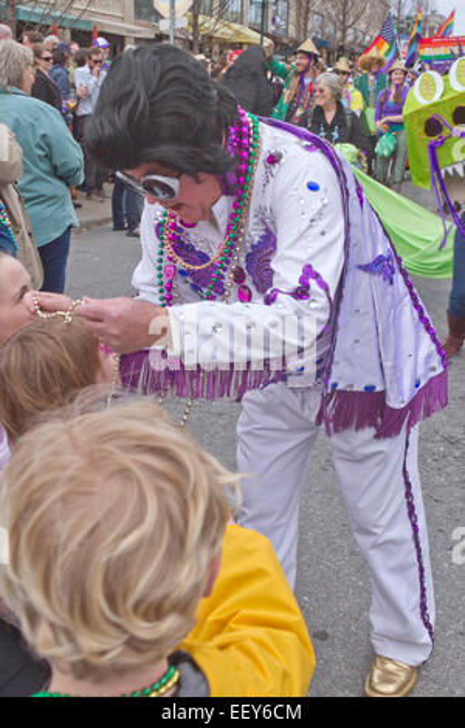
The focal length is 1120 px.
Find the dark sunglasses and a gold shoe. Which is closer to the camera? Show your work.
Dark sunglasses: pixel (154, 186), depth ≈ 231.5 cm
Gold shoe: pixel (389, 679), depth ≈ 282.9 cm
Depths: 231.5 < 282.9
Closer: dark sunglasses
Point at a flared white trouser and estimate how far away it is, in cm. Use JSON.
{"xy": [365, 499], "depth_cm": 270.3}
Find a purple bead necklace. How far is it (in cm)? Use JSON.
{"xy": [234, 228], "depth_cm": 252.6}
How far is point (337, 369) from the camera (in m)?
2.53
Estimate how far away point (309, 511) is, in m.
3.73
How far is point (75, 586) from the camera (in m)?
1.73
